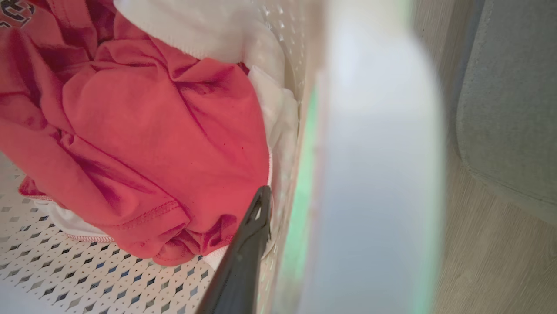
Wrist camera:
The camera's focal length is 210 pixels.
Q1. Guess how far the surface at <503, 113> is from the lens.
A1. Around 16.7 cm.

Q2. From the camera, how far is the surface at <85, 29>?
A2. Around 14.9 cm.

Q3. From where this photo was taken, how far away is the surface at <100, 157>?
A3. Around 13.6 cm.

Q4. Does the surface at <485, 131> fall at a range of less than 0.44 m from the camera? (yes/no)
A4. Yes.

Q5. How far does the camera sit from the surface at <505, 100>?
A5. Around 16.6 cm.

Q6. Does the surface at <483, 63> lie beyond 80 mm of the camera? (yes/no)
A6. Yes.

